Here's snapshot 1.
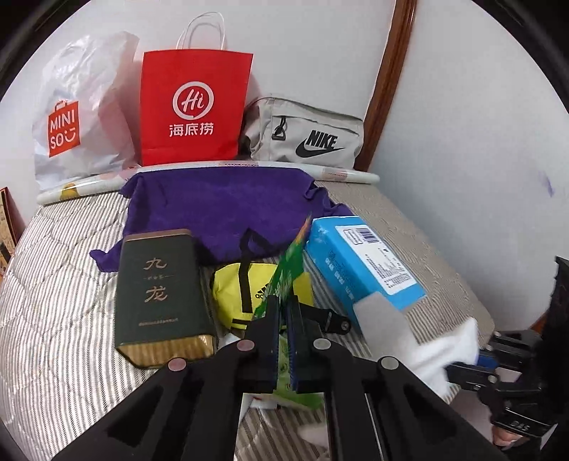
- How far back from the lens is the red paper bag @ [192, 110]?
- 35.6 cm
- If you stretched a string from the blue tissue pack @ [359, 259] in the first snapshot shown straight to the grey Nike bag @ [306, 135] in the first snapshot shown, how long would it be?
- 36.7 cm
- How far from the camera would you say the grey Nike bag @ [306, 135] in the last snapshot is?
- 47.2 cm
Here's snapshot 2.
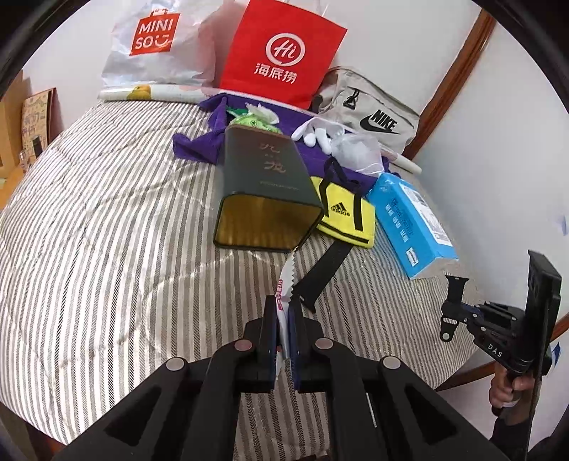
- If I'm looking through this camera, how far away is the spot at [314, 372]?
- 6.2 cm
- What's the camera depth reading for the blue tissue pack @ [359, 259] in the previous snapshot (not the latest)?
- 23.8 cm
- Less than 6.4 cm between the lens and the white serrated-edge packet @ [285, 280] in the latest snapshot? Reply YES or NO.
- NO
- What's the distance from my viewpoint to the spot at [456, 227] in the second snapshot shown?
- 56.1 cm
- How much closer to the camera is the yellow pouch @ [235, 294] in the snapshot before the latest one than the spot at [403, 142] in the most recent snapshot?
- 31.5 cm
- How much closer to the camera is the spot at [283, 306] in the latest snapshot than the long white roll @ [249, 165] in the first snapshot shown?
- 31.5 cm
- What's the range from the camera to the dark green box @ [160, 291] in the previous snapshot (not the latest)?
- 15.0 cm
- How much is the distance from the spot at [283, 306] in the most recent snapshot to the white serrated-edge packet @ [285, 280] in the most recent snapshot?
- 1.8 cm
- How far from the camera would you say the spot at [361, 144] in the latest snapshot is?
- 33.5 cm
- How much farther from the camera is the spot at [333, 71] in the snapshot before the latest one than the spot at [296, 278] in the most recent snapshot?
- 30.9 cm
